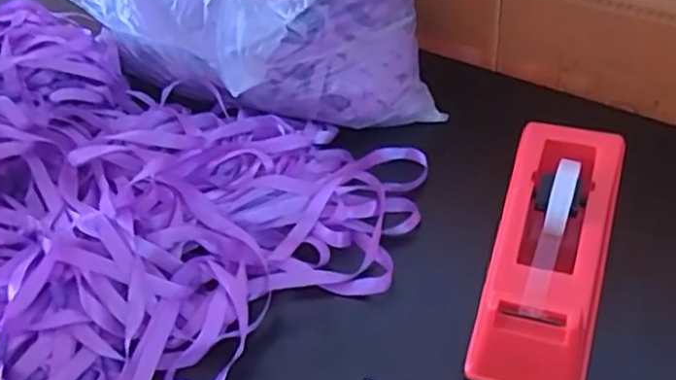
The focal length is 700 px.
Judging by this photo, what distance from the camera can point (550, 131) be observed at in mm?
416

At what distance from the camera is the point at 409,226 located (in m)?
0.457

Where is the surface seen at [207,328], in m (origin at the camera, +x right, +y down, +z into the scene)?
(-0.072, 0.077, 0.387)

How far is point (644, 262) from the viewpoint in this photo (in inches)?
16.85

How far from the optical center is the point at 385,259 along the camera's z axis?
1.434ft

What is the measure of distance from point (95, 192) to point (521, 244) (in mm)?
276

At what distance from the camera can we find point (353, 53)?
1.651 feet

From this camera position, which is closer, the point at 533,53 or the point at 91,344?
the point at 91,344

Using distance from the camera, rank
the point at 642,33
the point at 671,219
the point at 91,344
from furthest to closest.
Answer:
1. the point at 642,33
2. the point at 671,219
3. the point at 91,344

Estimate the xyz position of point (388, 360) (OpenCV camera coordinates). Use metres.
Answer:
(0.030, 0.100, 0.408)

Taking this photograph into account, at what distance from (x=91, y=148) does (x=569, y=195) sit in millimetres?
309

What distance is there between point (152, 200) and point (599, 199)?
0.893ft

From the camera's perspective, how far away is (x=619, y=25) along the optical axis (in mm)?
511

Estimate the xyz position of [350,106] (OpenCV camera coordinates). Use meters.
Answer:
(0.009, -0.062, 0.517)

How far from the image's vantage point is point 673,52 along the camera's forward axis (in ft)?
1.636

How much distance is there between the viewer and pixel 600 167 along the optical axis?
1.267 feet

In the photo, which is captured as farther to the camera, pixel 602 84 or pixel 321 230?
pixel 602 84

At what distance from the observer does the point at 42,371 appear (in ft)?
1.250

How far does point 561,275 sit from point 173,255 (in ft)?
0.761

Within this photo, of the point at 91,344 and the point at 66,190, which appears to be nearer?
the point at 91,344

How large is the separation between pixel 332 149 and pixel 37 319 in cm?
22.4

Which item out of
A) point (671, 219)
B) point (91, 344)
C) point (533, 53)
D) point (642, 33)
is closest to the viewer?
point (91, 344)

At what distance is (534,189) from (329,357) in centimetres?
14.8
